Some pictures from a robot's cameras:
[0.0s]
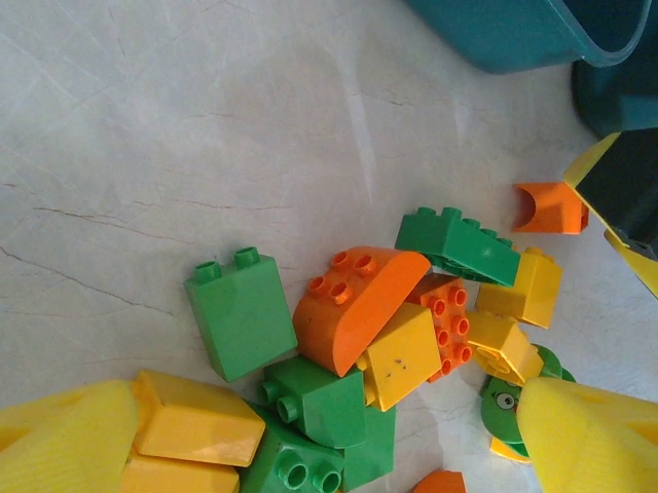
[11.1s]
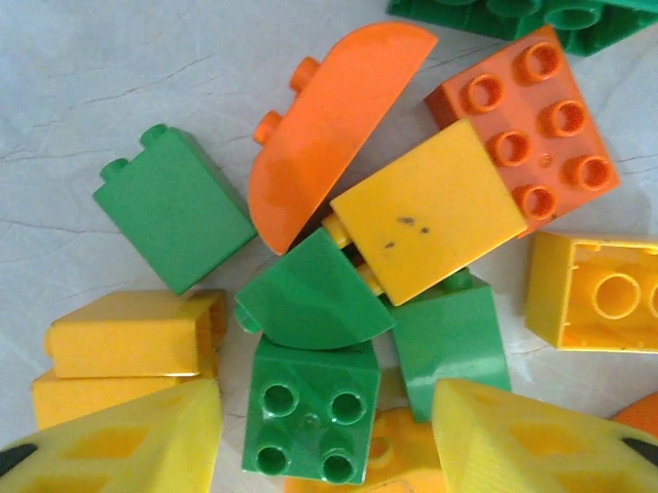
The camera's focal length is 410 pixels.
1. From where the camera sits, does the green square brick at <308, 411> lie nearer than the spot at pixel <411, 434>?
yep
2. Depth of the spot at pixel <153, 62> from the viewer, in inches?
4.8
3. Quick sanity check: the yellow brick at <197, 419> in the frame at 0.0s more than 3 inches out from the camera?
yep
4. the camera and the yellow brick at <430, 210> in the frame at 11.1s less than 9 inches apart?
yep
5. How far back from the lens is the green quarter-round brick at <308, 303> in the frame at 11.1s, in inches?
4.0
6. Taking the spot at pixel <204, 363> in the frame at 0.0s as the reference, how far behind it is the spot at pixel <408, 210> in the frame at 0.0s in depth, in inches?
2.2
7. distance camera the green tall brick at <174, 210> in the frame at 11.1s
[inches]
4.5
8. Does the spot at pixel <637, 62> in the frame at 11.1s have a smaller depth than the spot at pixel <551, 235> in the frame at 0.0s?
yep
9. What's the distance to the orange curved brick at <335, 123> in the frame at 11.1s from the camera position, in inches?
3.7
